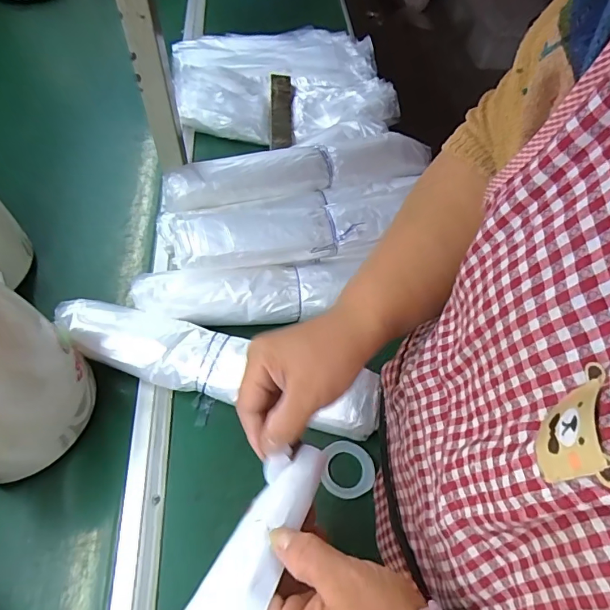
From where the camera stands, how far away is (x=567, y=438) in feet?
0.552

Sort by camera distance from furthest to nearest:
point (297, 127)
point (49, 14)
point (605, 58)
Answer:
point (49, 14), point (297, 127), point (605, 58)

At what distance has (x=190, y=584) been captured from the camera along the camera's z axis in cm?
39.3

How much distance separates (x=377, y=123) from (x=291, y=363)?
1.967ft

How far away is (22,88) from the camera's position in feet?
2.725

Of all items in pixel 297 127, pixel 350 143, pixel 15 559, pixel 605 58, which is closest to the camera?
pixel 605 58

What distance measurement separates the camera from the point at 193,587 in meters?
0.391

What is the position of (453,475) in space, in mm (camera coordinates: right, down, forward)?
(83, 96, 247)

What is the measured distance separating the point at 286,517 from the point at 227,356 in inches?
9.38

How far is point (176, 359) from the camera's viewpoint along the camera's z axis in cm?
47.5

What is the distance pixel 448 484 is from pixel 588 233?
0.499ft

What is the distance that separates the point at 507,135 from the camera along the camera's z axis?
291 millimetres

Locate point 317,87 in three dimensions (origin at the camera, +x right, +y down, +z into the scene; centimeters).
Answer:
(2.3, -41.8, 84.0)

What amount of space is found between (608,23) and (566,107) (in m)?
0.034

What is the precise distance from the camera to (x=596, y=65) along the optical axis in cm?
19.5

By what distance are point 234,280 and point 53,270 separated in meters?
0.271

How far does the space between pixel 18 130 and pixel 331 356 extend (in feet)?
2.554

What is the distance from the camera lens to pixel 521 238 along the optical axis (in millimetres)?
221

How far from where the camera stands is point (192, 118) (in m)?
0.746

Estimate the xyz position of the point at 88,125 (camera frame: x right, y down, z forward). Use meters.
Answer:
(-0.411, -0.341, 0.820)

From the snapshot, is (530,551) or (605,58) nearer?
(605,58)

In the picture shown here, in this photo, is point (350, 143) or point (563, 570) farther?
point (350, 143)

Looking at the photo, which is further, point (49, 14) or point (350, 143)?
point (49, 14)
